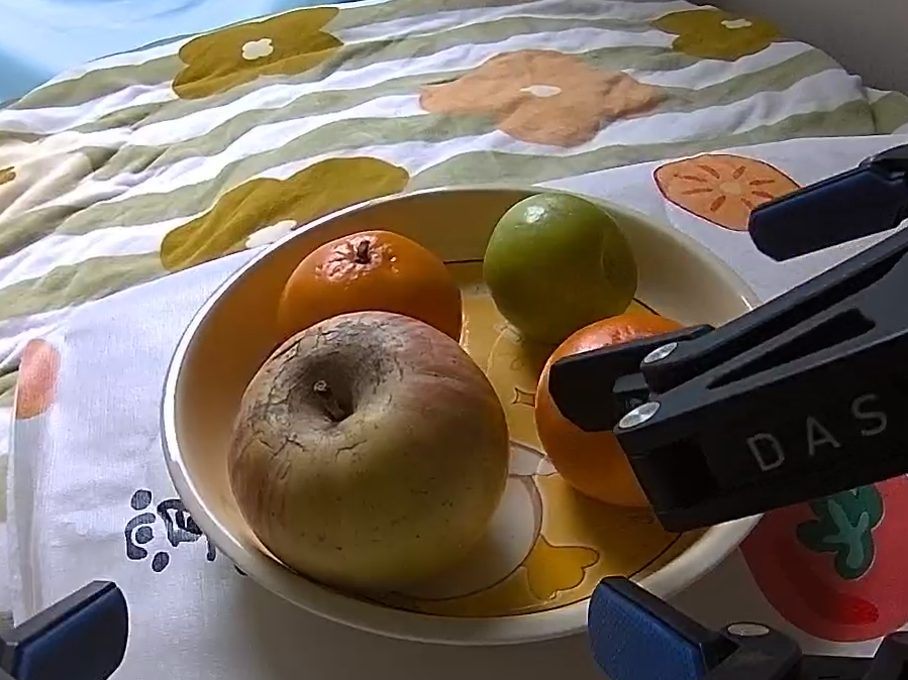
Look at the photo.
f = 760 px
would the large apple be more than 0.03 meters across yes
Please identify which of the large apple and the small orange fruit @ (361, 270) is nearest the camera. the large apple
